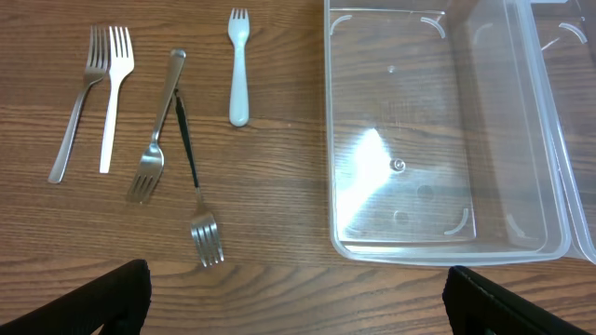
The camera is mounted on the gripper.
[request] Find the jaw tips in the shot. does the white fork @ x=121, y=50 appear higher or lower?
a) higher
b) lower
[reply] a
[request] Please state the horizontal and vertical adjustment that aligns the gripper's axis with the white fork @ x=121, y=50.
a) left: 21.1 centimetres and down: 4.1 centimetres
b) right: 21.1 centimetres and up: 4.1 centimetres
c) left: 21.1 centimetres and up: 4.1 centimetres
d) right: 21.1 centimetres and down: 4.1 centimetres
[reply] c
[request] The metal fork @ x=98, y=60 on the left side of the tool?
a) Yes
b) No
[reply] a
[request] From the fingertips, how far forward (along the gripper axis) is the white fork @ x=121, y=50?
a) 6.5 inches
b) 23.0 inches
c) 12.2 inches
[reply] c
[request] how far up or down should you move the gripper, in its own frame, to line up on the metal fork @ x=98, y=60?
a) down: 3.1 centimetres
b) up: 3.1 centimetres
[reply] b
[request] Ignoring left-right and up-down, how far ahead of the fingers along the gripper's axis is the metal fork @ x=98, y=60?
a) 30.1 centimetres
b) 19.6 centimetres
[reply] a
